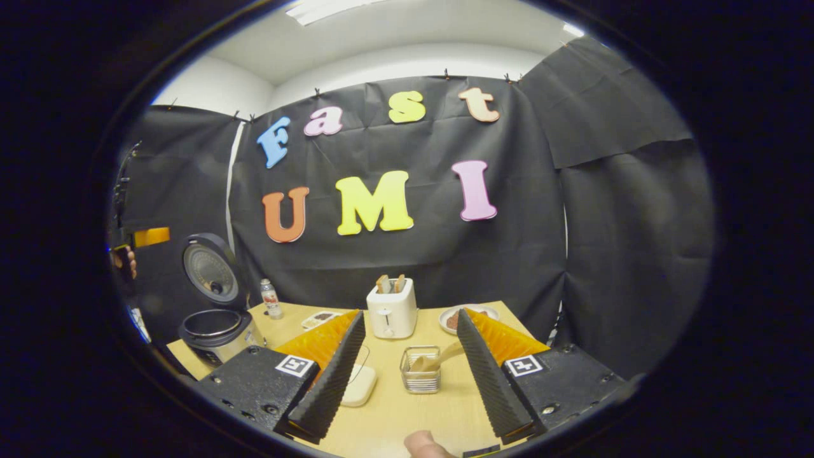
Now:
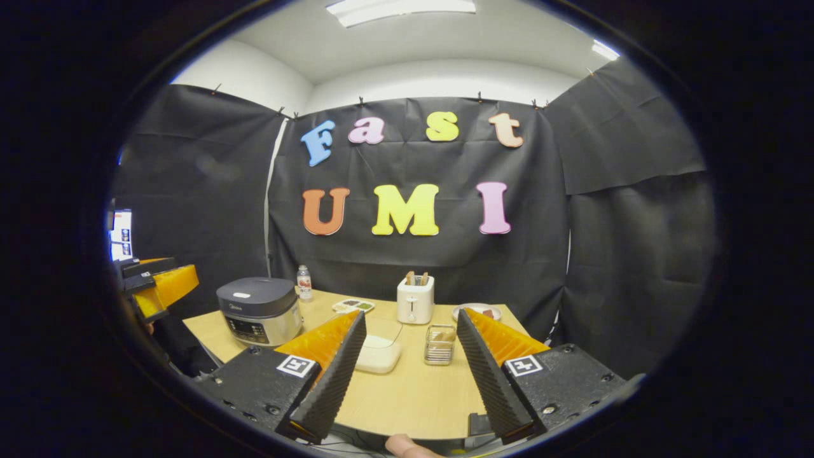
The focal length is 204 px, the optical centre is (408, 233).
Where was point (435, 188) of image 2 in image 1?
[404, 175]
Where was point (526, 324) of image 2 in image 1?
[525, 321]
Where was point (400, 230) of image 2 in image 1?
[370, 227]
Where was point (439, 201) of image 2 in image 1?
[411, 188]
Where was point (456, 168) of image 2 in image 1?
[427, 150]
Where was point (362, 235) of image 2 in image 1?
[328, 237]
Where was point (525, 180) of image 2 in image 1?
[507, 157]
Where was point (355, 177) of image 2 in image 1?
[314, 173]
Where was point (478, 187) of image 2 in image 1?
[454, 168]
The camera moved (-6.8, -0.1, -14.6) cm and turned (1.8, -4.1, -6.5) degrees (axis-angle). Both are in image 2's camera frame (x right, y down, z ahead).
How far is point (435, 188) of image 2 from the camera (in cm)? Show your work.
Same point in image 1: (404, 175)
Lens distortion: too large to triangulate
Depth ≈ 105.4 cm
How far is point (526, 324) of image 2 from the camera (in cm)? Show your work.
Same point in image 1: (525, 321)
Lens distortion: too large to triangulate
Depth ≈ 92.4 cm
